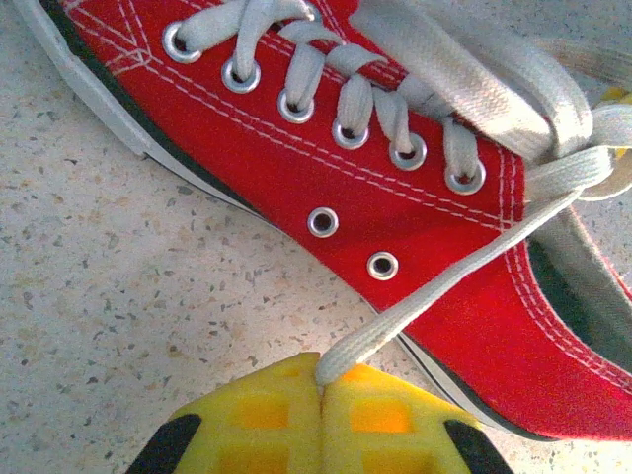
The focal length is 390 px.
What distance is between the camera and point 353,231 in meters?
0.102

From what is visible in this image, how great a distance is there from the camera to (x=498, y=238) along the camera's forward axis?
0.290 feet

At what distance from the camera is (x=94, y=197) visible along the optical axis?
0.390ft

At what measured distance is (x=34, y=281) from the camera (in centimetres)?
11.0

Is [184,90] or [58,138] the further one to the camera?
[58,138]

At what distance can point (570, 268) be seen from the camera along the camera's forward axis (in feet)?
0.357

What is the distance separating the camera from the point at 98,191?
0.119 m

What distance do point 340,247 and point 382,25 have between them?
53 millimetres

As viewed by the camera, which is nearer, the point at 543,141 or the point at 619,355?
the point at 543,141

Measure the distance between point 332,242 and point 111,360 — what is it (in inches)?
2.95

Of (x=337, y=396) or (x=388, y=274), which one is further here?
(x=388, y=274)

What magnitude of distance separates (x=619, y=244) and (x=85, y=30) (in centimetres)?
24.5

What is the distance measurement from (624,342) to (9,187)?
183 millimetres

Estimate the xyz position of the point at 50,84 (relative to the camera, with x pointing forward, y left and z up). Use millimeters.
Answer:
(120, 83, 48)

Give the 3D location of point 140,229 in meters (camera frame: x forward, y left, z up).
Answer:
(0.122, 0.056, 0.002)

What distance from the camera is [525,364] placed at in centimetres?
10.4

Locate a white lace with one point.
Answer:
(445,286)

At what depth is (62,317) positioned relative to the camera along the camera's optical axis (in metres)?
0.111
